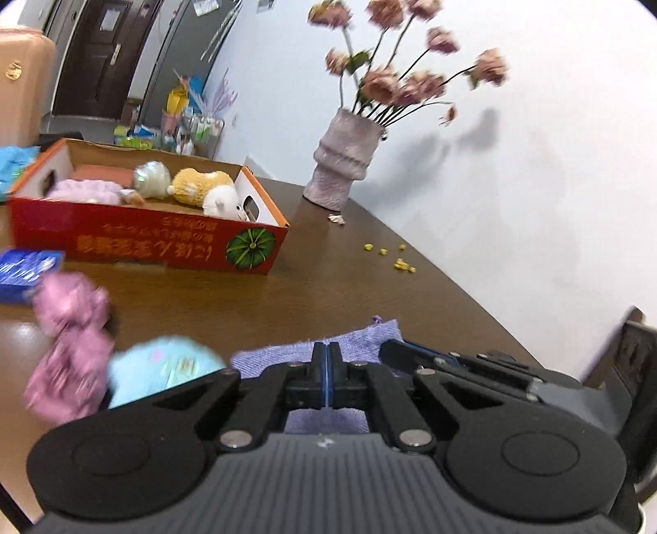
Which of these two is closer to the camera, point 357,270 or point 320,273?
point 320,273

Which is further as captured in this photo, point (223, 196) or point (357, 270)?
point (357, 270)

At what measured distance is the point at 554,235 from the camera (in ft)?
1.694

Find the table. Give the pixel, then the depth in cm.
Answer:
(329,288), 42.6 cm

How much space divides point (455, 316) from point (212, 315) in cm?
43.2

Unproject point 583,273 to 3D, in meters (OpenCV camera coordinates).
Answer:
(0.526, -0.003, 0.468)

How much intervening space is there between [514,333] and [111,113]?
492.6 cm

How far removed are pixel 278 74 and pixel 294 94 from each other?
0.270 m

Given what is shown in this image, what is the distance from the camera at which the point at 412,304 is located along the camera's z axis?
49.4 centimetres

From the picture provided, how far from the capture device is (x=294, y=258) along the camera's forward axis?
455mm

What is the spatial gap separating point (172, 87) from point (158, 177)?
2714 millimetres

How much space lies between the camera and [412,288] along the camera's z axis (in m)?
0.547

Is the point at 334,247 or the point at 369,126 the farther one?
the point at 369,126

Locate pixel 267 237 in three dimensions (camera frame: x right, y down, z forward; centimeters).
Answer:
(-6.9, -4.3, 35.0)

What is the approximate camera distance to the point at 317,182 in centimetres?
71.2

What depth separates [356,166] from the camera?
67.7cm

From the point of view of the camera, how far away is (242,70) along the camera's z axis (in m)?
1.732

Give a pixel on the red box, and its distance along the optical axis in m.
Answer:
(148,242), 0.279 m

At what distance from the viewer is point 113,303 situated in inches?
9.20

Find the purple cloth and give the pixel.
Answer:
(361, 341)
